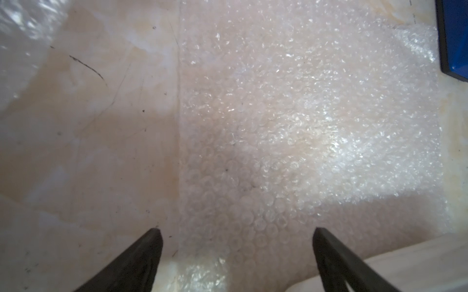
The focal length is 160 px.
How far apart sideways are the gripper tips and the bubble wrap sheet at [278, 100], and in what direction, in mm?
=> 37 mm right to line up with the bubble wrap sheet at [278, 100].
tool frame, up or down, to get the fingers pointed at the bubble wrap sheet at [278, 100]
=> In the tool frame, the vertical direction toward the bubble wrap sheet at [278, 100] is up.
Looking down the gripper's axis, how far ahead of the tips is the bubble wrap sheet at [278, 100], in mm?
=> Estimated 79 mm.
